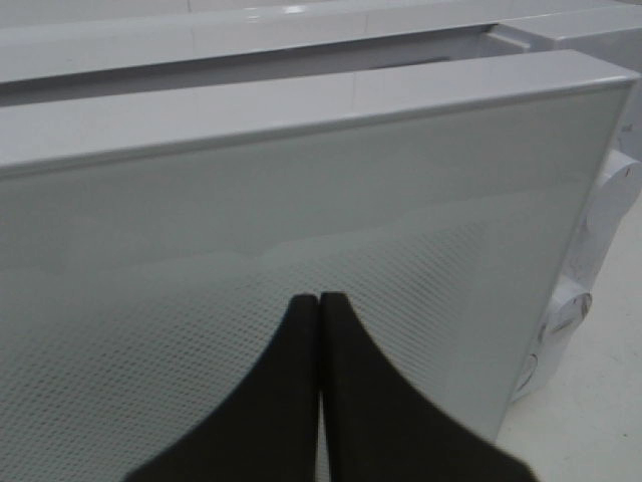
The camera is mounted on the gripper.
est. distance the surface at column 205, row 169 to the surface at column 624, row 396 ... 16.4 in.
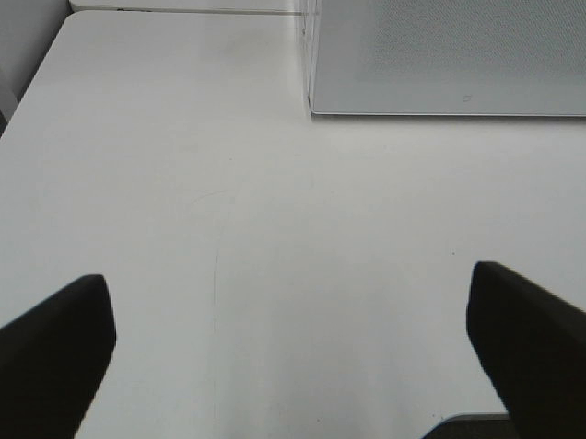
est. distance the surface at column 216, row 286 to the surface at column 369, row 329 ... 5.3 in.
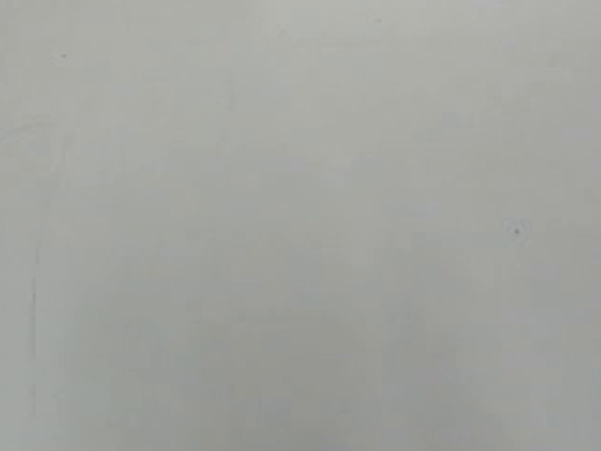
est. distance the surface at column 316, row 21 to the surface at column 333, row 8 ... 0.6 in.
